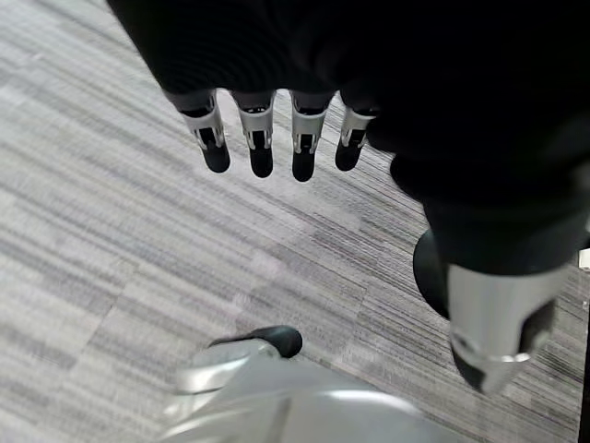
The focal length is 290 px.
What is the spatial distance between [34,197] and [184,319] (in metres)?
0.371

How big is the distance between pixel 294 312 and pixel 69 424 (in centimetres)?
41.8

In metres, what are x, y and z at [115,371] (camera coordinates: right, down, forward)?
(-0.323, 0.234, 0.509)

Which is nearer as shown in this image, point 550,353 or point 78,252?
point 78,252

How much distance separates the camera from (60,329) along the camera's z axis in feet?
1.665

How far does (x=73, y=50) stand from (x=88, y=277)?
0.524 metres

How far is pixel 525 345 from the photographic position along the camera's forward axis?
75 mm

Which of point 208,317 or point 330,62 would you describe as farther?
point 208,317

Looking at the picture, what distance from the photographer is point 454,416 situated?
614mm

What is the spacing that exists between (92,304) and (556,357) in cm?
103.2

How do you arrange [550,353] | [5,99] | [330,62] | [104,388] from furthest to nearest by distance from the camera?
[550,353] > [5,99] > [104,388] > [330,62]

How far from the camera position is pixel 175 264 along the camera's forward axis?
0.575m

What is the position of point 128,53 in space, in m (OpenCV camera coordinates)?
(-0.401, -0.431, 0.678)

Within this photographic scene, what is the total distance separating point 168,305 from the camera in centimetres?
55.3

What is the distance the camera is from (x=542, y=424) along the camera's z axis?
65.1cm

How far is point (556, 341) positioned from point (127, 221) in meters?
1.030

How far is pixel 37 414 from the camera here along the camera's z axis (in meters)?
0.469

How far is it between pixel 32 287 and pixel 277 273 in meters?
0.437

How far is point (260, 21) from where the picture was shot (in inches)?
2.08

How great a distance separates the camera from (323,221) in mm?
667

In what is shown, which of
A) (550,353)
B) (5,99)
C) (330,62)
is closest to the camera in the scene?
(330,62)

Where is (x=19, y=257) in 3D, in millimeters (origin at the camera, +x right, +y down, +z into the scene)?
(-507, 35, 523)

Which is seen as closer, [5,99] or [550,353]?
[5,99]
